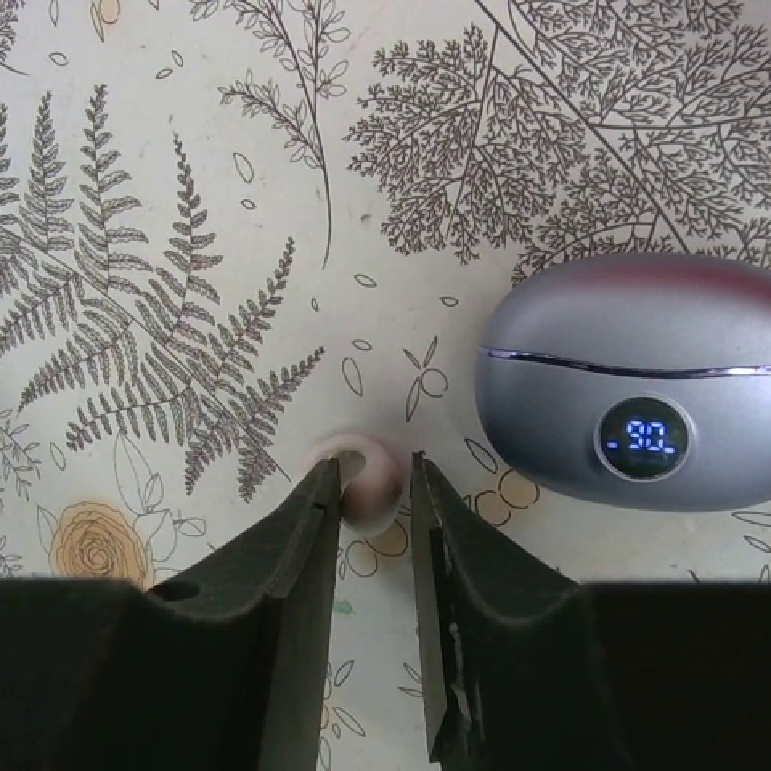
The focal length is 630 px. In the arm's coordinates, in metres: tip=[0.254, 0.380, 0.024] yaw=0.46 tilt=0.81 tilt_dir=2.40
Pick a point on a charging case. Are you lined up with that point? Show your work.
Charging case: at (649, 381)
Where the gripper would land if it went straight down: (381, 469)
Error right in the picture ≈ 0.058 m
Error up in the picture ≈ 0.026 m
Picture right, in the arm's axes = (cos(yaw), sin(yaw)) = (cos(0.46), sin(0.46)) = (0.896, 0.444)
Picture up, in the arm's axes = (-sin(yaw), cos(yaw)) = (-0.444, 0.896)
Move = error right × picture right + error up × picture up = 0.058 × (0.896, 0.444) + 0.026 × (-0.444, 0.896) = (0.040, 0.049) m
Target = tip + move = (0.254, 0.380) + (0.040, 0.049) = (0.294, 0.429) m
Distance to move = √(0.040² + 0.049²) = 0.063 m
Lined up (within 0.02 m)? 0.063 ≥ 0.02, so no
